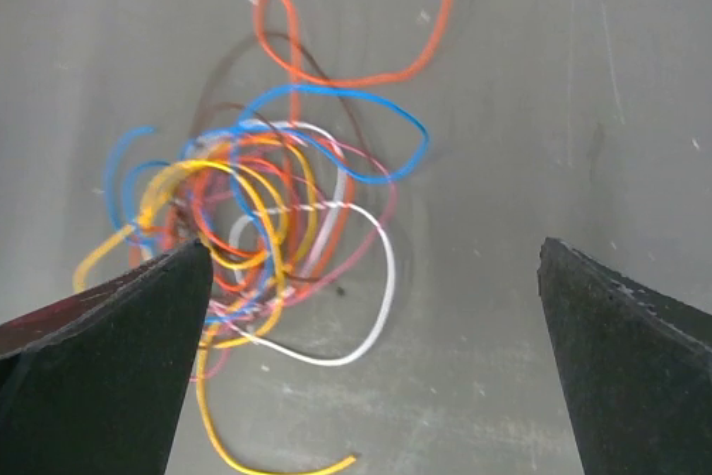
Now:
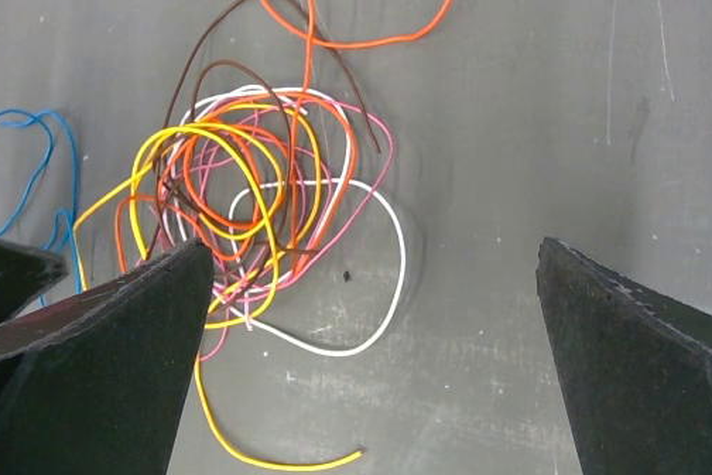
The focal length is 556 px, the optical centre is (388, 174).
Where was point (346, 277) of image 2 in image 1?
[340, 293]
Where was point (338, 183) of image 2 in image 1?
[331, 206]
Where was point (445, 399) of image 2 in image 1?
[432, 402]
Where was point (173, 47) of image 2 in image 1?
[182, 89]
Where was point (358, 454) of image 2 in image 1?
[351, 459]
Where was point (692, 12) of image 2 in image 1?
[637, 50]
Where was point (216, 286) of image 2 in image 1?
[219, 304]
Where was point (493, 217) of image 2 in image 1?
[472, 233]
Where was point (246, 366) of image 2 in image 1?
[247, 381]
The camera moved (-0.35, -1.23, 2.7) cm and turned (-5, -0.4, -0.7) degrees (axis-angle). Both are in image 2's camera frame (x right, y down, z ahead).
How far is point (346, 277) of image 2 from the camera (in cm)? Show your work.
Match in image 1: (340, 293)
Lens distortion: small
With the camera's turn undone = (340, 293) rotated by (5, 0.4, 0.7) degrees = (343, 242)
Disparity in y = 242 − 277 = -35 px
Pixels from centre = 242 − 174 = 68 px
Depth = (focal length × move down − pixels from centre × move ahead) / disparity = (556 × (-1.23) − 68 × 2.7) / (-35) = (-683.88 − 183.6) / (-35) = -867.48 / (-35) = 24.8 cm
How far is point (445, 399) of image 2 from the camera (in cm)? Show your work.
Match in image 1: (432, 402)
Lens distortion: small
With the camera's turn undone = (432, 402) rotated by (5, 0.4, 0.7) degrees = (432, 348)
Disparity in y = 348 − 399 = -51 px
Pixels from centre = 348 − 174 = 174 px
Depth = (focal length × move down − pixels from centre × move ahead) / disparity = (556 × (-1.23) − 174 × 2.7) / (-51) = (-683.88 − 469.8) / (-51) = -1153.68 / (-51) = 22.6 cm
